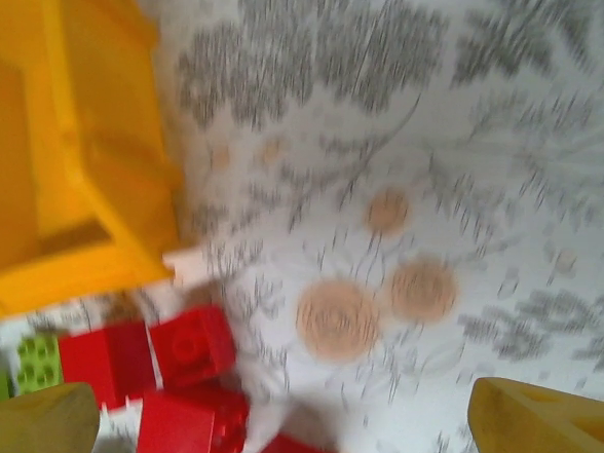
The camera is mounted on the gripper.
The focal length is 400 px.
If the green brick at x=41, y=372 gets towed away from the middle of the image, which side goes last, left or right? right
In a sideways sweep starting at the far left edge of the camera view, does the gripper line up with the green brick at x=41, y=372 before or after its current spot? before
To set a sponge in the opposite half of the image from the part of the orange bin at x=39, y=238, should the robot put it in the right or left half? right
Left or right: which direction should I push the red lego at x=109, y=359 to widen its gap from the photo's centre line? left
